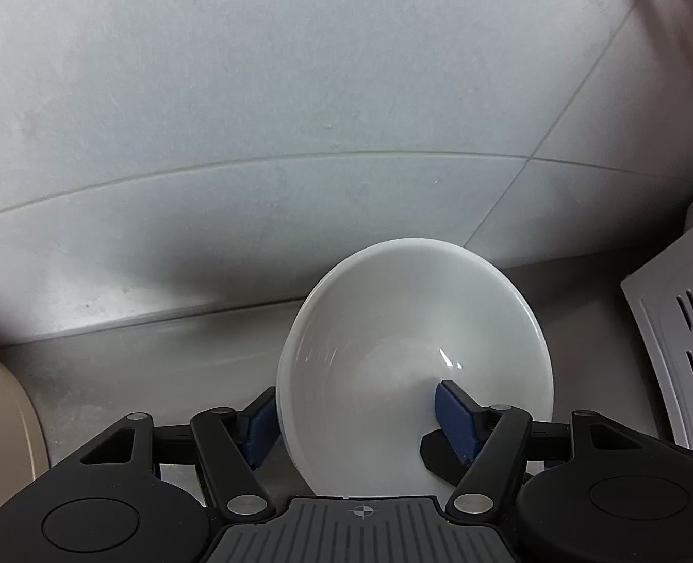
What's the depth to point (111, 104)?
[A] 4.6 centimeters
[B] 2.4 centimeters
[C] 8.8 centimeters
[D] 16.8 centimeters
C
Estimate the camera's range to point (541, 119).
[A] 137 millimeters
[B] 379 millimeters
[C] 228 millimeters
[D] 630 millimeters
A
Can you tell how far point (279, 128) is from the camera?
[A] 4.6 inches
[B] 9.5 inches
A
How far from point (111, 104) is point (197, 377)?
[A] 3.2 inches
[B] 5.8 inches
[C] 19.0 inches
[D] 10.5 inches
B
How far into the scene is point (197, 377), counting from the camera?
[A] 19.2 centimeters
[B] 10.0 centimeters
A
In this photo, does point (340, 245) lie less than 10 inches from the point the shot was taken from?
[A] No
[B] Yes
B
